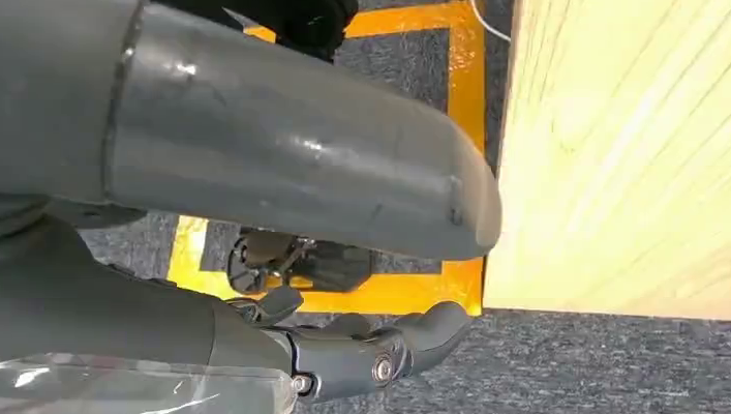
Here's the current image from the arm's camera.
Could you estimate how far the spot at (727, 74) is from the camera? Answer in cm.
15.5 cm

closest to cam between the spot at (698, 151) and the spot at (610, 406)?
The spot at (698, 151)

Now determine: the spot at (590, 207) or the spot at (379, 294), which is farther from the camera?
The spot at (379, 294)

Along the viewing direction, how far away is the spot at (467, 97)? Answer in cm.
79.2 cm

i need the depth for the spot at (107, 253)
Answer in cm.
84.3 cm

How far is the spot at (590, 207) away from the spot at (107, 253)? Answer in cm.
85.8 cm

